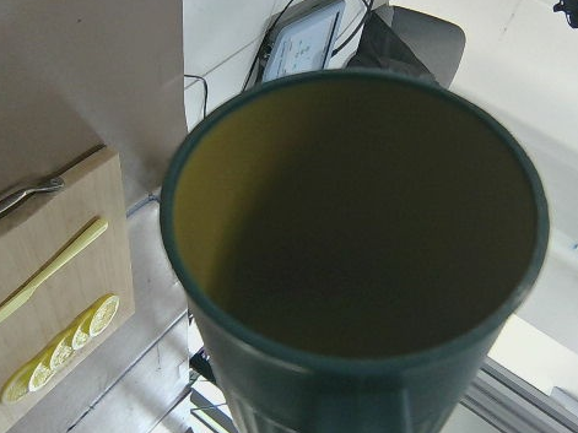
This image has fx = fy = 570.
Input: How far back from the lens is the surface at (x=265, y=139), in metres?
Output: Approximately 0.141 m.
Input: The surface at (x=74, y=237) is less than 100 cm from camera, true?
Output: Yes.
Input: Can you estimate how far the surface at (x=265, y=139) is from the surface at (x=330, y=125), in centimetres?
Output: Approximately 1.7 cm.
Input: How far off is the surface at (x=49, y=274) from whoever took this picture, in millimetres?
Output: Approximately 575 mm.
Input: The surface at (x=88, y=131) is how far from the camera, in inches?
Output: Approximately 21.1 in.
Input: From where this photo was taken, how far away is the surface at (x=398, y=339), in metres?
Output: Approximately 0.174 m.
